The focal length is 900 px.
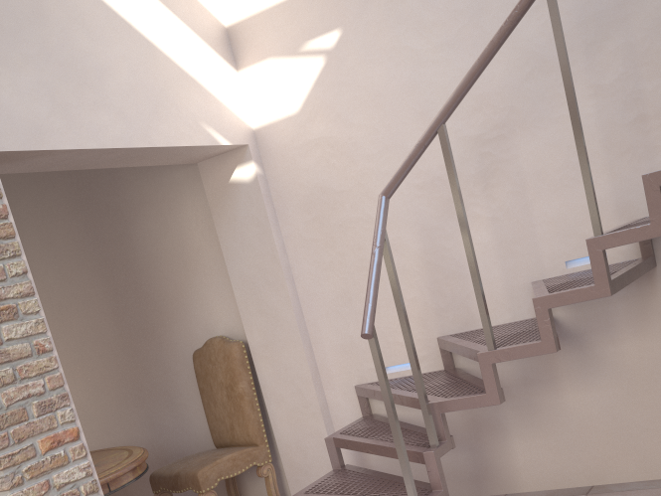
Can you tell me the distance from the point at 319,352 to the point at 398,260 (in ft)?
2.52

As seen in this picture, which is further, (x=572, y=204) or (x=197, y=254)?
(x=197, y=254)

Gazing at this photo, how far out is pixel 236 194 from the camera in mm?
5442

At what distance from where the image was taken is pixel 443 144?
12.7 ft

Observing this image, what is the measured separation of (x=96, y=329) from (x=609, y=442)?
3531mm

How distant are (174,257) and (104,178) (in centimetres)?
70

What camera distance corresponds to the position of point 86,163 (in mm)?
4625

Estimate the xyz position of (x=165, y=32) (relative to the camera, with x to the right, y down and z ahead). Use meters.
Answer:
(-0.83, -1.06, 4.97)

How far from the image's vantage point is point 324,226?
5.27 m

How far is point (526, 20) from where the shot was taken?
4.59 meters

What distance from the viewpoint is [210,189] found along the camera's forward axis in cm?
553

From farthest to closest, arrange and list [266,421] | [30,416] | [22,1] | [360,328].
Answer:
[266,421], [360,328], [22,1], [30,416]

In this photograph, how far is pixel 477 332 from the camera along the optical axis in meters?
4.74

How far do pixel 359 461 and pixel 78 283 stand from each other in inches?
92.6

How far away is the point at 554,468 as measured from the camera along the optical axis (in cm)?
472

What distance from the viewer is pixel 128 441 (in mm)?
6266

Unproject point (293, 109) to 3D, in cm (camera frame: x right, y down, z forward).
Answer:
(-20, -74, 529)

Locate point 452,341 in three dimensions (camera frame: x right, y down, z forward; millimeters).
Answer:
(623, 470, 4586)

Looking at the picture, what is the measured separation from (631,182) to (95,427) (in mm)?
4034

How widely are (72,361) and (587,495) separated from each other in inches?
148

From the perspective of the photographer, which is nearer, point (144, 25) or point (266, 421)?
point (144, 25)

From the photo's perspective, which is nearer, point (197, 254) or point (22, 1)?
point (22, 1)

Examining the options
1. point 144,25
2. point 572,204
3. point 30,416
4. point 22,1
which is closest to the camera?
point 30,416
